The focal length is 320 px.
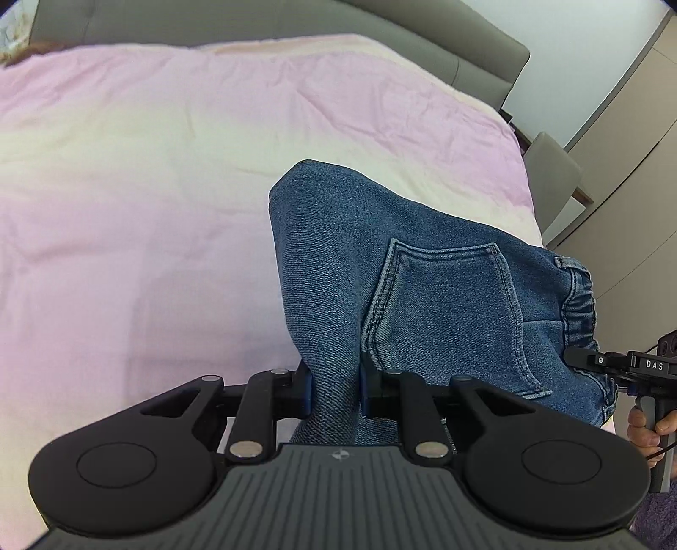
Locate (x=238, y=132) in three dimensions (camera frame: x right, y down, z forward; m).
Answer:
(-0.180, -0.235, 0.455)

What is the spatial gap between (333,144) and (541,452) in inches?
22.96

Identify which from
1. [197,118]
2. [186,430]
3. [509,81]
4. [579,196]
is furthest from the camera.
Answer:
[579,196]

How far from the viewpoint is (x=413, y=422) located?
2.81 inches

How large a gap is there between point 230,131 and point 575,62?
1719mm

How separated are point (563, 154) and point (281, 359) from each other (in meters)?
1.43

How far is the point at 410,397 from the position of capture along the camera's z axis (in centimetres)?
8.5

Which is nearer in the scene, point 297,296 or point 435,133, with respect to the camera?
point 297,296

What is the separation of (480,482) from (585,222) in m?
1.95

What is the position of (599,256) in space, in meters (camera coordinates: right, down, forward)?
(1.344, -0.120, 1.334)

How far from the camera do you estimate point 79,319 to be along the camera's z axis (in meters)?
0.22

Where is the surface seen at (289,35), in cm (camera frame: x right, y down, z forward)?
(-17.4, -69.9, 71.2)

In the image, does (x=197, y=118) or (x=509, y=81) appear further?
(x=509, y=81)

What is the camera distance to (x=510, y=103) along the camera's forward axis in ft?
4.21

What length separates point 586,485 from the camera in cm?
3.9

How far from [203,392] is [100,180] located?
1.240 ft

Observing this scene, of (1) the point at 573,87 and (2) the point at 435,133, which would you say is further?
(1) the point at 573,87

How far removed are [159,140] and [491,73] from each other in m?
1.31

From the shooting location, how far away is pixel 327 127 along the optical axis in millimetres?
575

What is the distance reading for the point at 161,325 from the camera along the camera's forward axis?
0.26m

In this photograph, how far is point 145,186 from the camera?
0.33 meters

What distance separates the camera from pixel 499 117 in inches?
38.61

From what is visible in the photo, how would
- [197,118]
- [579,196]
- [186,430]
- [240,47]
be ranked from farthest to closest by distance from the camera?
1. [579,196]
2. [240,47]
3. [197,118]
4. [186,430]
